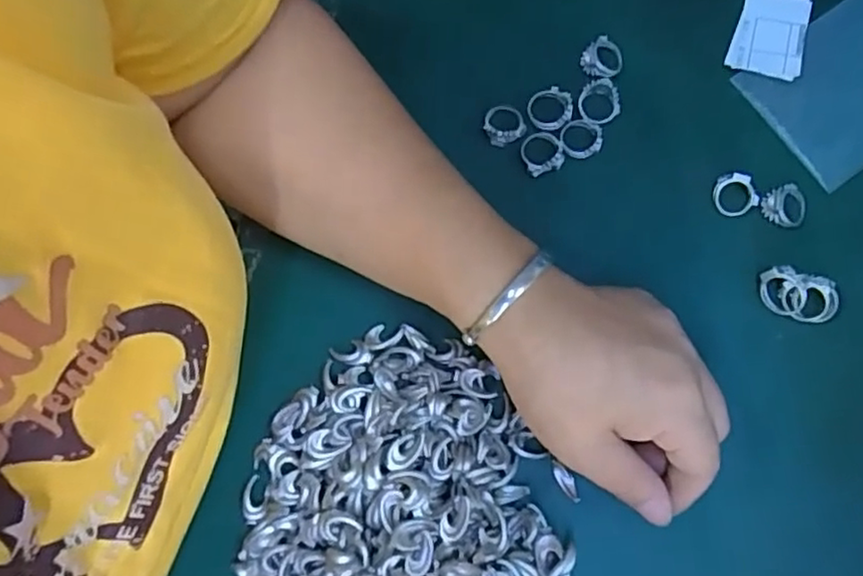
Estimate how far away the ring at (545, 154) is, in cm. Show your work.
Edges: (539, 131), (539, 176)
True size ≈ 2.3 cm
Size in pixels = 176 - 131 = 45 px
Focal length ≈ 640 px
Depth = focal length * true size / size in pixels = 640 * 2.3 / 45 = 32.7 cm
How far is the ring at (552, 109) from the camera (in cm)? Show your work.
Edges: (526, 109), (573, 109)
True size ≈ 2.5 cm
Size in pixels = 573 - 526 = 47 px
Depth = focal length * true size / size in pixels = 640 * 2.5 / 47 = 34.0 cm
